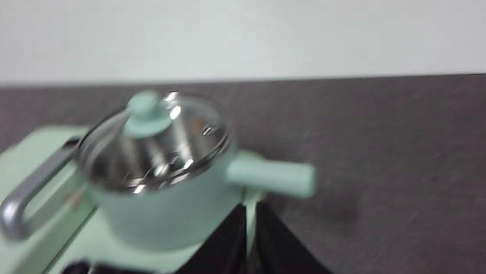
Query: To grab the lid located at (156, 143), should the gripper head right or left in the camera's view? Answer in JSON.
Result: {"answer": "left"}
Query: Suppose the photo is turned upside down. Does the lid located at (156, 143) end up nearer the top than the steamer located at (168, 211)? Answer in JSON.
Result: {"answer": "no"}
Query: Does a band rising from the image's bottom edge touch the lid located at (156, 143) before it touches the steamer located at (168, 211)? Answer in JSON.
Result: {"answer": "no"}
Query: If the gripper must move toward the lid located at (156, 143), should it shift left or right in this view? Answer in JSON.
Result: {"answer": "left"}
